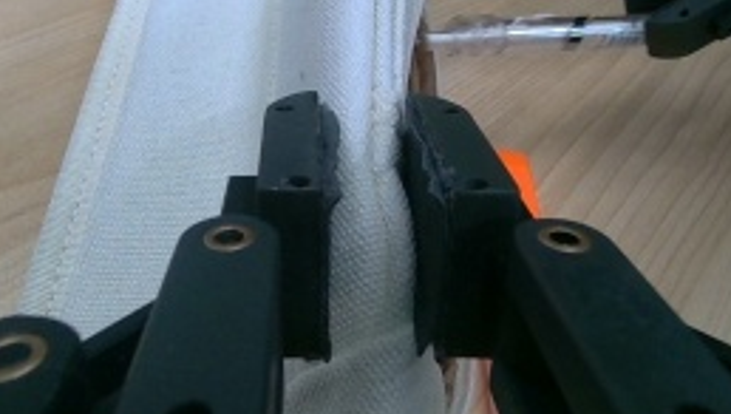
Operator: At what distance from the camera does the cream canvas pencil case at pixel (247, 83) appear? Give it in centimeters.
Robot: 19.6 cm.
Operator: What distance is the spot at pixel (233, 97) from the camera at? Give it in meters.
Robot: 0.194 m.
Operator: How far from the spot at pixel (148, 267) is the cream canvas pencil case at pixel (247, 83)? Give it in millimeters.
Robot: 68 mm.
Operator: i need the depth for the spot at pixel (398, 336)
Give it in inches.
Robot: 4.0 in.
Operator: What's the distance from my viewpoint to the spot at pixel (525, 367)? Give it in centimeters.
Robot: 7.9 cm.
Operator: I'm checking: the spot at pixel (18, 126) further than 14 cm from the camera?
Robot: Yes.
